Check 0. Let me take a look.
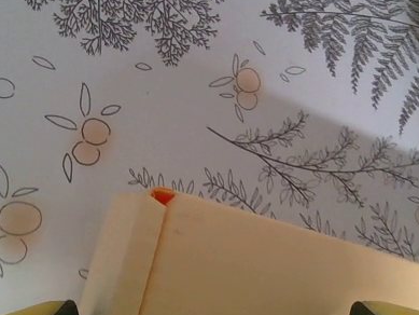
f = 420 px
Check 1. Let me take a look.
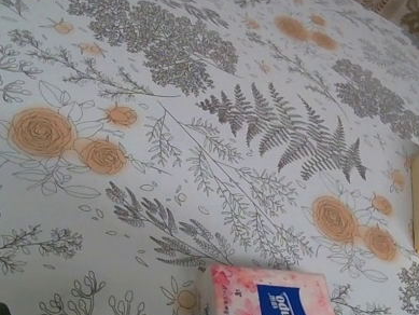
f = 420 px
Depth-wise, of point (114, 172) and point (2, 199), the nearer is point (2, 199).
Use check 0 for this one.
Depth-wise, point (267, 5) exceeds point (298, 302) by 70 mm.
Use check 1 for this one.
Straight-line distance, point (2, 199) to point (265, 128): 205 mm.
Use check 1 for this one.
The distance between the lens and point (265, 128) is 348 mm.
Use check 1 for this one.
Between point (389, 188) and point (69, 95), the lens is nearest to point (69, 95).
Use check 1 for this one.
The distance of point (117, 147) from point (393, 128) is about 286 mm.
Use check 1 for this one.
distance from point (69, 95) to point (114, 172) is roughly 68 mm
